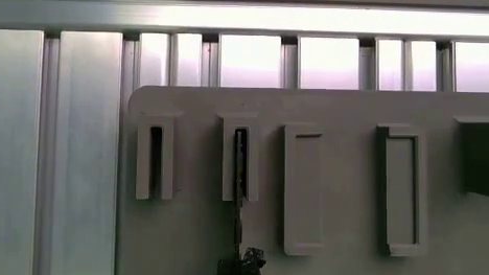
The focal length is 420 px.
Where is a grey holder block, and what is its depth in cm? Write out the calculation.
Position in the image: (402, 146)
Endpoints: (401, 126), (405, 256)
Apparent size = √((405 - 401)² + (256 - 126)²) = 130 px
Actual size ≈ 5.9 cm
Distance from the camera = focal length × actual size / apparent size = 420 × 5.9 / 130 = 19.1 cm
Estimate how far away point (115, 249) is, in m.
0.20
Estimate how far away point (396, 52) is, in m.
0.21
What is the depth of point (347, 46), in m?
0.21
